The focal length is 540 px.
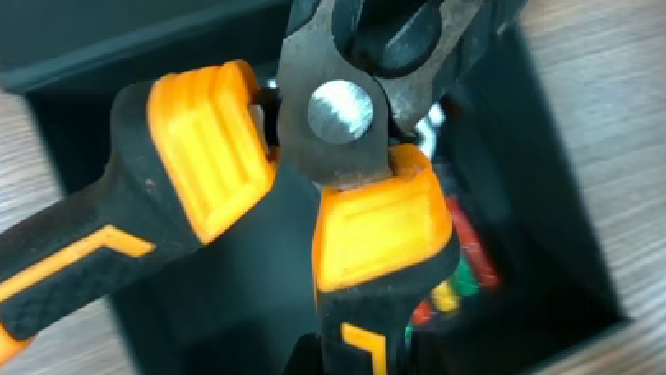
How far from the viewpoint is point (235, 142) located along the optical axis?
0.072 meters

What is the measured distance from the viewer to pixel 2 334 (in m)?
0.077

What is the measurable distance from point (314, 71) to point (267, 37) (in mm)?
170

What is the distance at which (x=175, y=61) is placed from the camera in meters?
0.226

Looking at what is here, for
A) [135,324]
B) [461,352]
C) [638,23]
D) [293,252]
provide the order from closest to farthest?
[135,324] → [461,352] → [293,252] → [638,23]

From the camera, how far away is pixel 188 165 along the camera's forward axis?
7.0 centimetres

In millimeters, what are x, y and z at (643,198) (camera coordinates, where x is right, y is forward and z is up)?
(187, 307, -7)

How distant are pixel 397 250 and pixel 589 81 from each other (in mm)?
283

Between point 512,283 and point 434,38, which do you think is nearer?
point 434,38

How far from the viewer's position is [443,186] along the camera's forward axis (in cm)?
29.0

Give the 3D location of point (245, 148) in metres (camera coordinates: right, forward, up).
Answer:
(-0.012, 0.073, 0.005)

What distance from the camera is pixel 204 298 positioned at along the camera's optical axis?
10.97 inches

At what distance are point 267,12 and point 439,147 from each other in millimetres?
126

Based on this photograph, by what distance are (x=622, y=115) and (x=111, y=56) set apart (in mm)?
276

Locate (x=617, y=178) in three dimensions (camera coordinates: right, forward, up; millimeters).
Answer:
(170, 305, 5)

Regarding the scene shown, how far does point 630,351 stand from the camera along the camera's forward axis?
0.307m

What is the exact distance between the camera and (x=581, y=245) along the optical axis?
23.5 centimetres

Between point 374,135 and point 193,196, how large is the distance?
0.025m

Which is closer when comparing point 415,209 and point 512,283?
point 415,209

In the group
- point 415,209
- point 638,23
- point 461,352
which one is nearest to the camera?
point 415,209

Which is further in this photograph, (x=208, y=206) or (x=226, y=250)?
(x=226, y=250)

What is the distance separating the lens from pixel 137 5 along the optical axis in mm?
201

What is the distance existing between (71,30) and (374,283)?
176 millimetres
